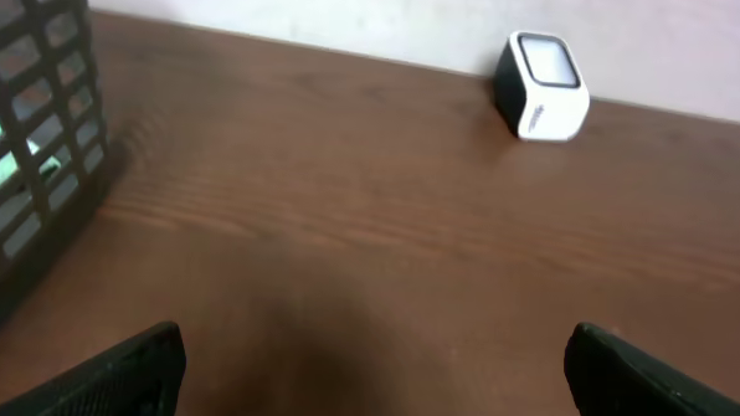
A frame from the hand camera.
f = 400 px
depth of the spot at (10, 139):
19.5 cm
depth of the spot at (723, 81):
60.2 cm
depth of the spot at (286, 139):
40.6 cm
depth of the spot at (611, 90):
60.8 cm
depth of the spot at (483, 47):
55.7 cm
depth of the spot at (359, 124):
44.6 cm
